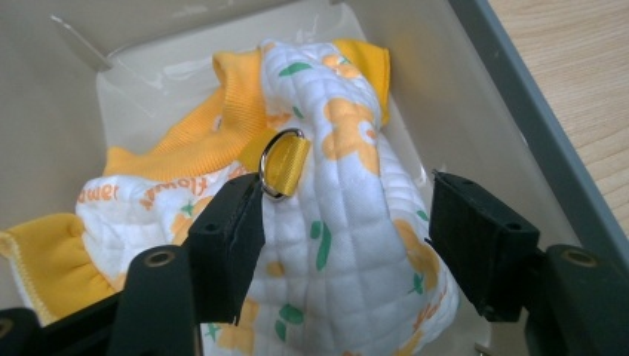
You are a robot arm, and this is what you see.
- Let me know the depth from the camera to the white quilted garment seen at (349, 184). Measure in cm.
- About 9.2 centimetres.
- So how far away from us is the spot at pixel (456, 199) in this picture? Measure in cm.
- About 8.3 centimetres.
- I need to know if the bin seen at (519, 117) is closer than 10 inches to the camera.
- Yes.
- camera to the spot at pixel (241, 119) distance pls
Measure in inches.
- About 5.9 inches.
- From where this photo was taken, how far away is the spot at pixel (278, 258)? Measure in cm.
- About 10.7 centimetres.
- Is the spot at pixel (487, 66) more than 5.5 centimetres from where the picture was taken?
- Yes.
